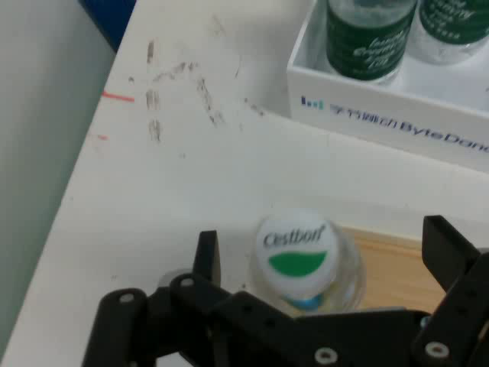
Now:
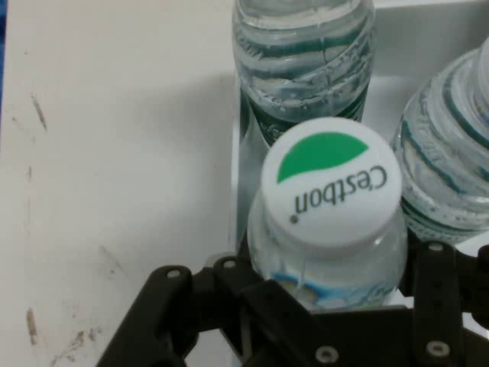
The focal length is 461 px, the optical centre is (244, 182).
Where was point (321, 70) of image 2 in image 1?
out of view
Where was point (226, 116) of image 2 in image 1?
out of view
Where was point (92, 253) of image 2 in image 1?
[205, 19]
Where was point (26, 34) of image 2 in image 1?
out of view
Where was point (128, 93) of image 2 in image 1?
out of view
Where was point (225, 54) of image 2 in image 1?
out of view
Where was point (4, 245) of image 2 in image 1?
[145, 0]
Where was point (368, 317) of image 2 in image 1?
on the gripper
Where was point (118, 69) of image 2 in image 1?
out of view
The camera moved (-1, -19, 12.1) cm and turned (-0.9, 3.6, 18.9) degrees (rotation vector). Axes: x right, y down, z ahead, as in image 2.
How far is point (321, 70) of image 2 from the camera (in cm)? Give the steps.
Same point in image 1: out of view, so can't triangulate
Depth ≈ 17.6 cm
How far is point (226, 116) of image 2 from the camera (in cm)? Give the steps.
Same point in image 1: out of view, so can't triangulate
Depth ≈ 33.3 cm
